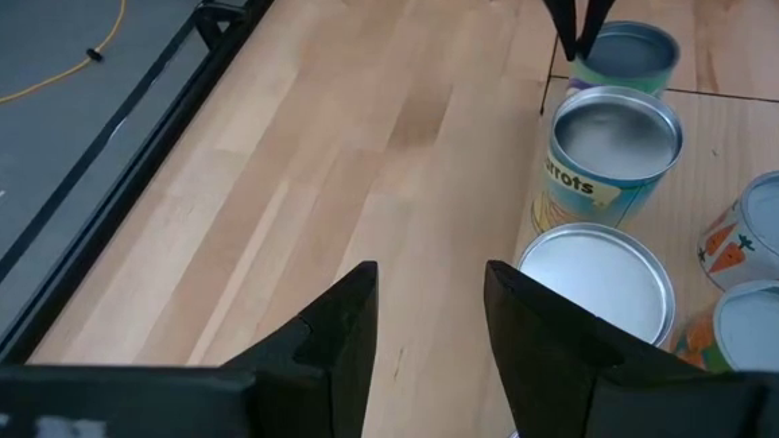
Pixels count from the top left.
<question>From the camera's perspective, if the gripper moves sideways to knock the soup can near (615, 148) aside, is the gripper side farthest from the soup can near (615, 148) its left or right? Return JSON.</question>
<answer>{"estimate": "left"}</answer>
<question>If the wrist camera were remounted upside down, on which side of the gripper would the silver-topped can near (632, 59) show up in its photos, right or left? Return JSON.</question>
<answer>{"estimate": "left"}</answer>
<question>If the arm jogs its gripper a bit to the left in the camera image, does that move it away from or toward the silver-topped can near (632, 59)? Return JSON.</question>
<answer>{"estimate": "away from"}</answer>
